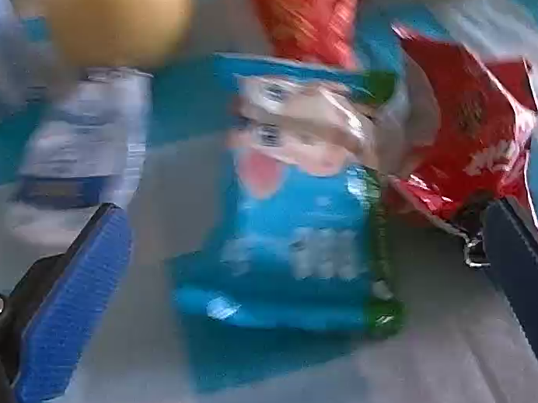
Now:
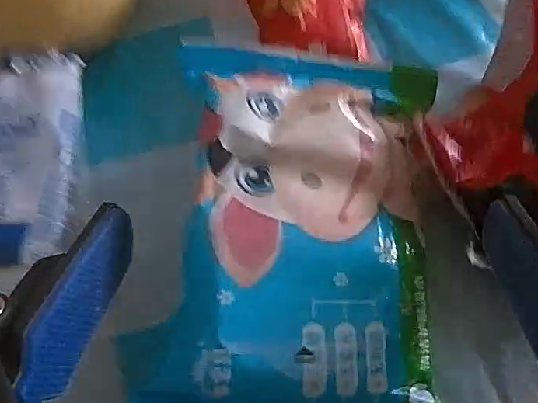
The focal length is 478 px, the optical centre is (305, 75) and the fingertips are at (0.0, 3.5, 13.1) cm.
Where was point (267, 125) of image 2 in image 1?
[277, 103]
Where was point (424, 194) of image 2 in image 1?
[385, 155]
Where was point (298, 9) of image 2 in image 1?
[301, 35]
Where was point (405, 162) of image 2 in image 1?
[372, 133]
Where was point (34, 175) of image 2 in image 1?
[114, 147]
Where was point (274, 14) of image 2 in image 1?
[284, 38]
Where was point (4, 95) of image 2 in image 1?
[86, 96]
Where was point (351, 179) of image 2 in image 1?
[332, 139]
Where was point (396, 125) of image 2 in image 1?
[367, 108]
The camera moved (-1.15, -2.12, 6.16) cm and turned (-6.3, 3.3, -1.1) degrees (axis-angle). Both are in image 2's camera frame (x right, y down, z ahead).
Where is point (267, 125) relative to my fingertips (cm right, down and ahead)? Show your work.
Same point in image 1: (277, 103)
Lens distortion: small
Without the rotation = (277, 103) rotated by (6.3, -3.3, 1.1) degrees = (249, 50)
Shift in y = 50 − 125 = -75 px
Pixels from centre = 50 − 75 = -25 px
Depth = (focal length × move down − pixels from centre × move ahead) ÷ shift = (478 × (-2.12) − (-25) × 6.16) ÷ (-75) = (-1013.36 − (-154)) ÷ (-75) = -859.36 ÷ (-75) = 11.5 cm
Right of the camera = (x − centre x) × depth ÷ focal length = (267 − 305) × 11.5 ÷ 478 = -0.9 cm
Down from the camera = (y − centre y) × depth ÷ focal length = (125 − 75) × 11.5 ÷ 478 = 1.2 cm
From the fingertips = (right, down, depth) − fingertips = (-0.9, 1.2, 11.5) − (0.0, 3.5, 13.1) = (-0.9, -2.3, -1.6) cm
Between the fingers? no
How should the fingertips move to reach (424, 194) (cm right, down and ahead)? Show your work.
Same point in image 1: (385, 155)
Lens distortion: small
Without the rotation = (385, 155) rotated by (6.3, -3.3, 1.1) degrees = (355, 103)
Shift in y = 103 − 194 = -91 px
Pixels from centre = 103 − 75 = 28 px
Depth = (focal length × move down − pixels from centre × move ahead) ÷ shift = (478 × (-2.12) − 28 × 6.16) ÷ (-91) = (-1013.36 − 172.48) ÷ (-91) = -1185.84 ÷ (-91) = 13.0 cm
Right of the camera ≈ 3.4 cm
Down from the camera ≈ 3.4 cm
From the fingertips = (right, down, depth) − fingertips = (3.4, 3.4, 13.0) − (0.0, 3.5, 13.1) = (3.4, -0.1, -0.1) cm
Between the fingers? maybe
